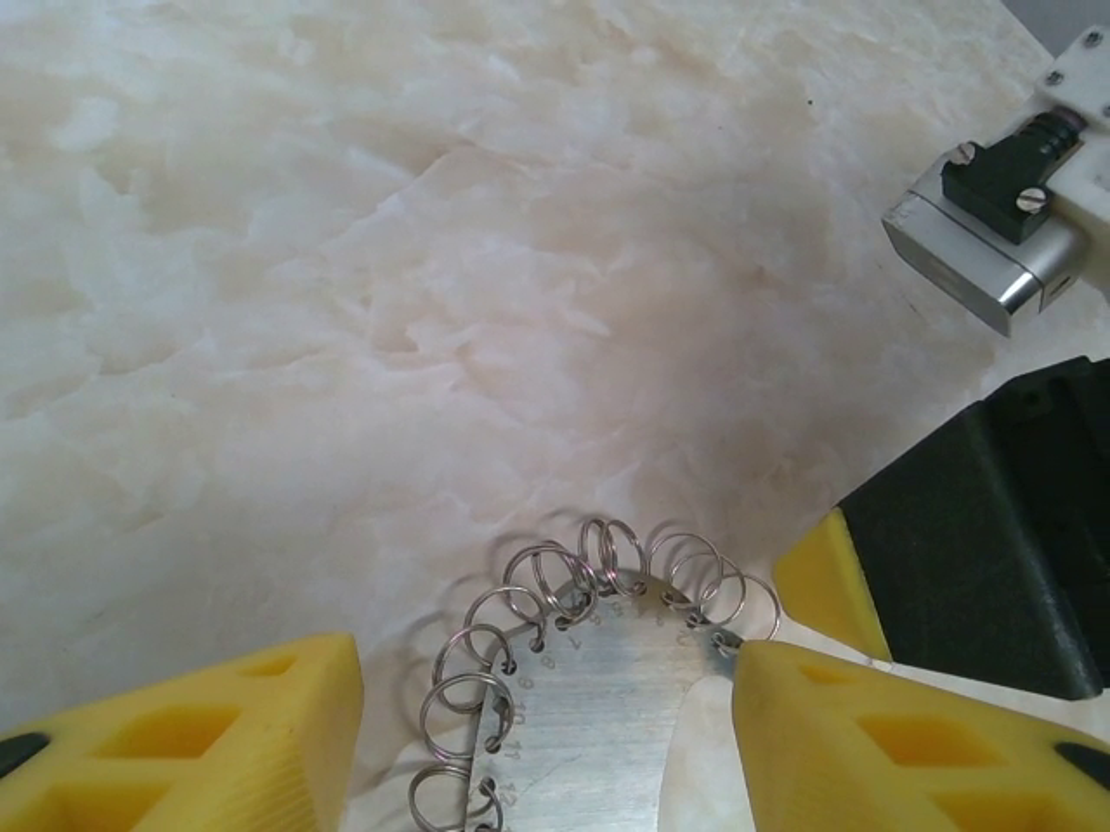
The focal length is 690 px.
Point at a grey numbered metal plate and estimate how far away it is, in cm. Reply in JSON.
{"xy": [580, 763], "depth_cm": 17.8}
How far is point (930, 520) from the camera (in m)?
0.146
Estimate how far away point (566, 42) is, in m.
0.314
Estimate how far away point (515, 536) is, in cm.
20.1
